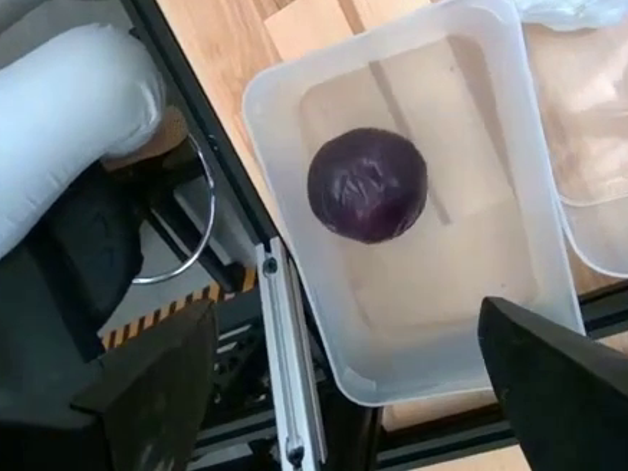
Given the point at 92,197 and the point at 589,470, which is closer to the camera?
the point at 589,470

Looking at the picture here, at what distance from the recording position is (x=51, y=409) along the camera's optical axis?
57 millimetres

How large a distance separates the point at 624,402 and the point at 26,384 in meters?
0.882

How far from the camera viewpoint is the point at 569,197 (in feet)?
0.868

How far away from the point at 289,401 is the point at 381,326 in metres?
0.085

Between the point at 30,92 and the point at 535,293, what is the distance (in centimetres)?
59.0

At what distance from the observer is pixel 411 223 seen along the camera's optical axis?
0.253 m

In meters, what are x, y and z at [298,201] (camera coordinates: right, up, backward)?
(-0.010, 0.020, -0.275)

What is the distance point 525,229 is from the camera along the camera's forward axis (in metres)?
0.273

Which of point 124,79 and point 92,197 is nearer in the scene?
point 124,79

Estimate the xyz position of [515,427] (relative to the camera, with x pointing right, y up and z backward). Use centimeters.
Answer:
(4.0, -3.8, -9.2)

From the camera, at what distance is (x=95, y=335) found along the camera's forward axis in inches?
28.49

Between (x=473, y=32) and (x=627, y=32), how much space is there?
0.074 metres

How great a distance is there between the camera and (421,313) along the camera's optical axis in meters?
0.306

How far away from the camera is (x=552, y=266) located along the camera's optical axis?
0.775ft

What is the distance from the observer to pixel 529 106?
0.208 meters

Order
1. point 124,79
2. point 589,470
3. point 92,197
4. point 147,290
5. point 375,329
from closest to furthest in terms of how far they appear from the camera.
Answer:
point 589,470, point 375,329, point 124,79, point 92,197, point 147,290

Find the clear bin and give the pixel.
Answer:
[270, 151]
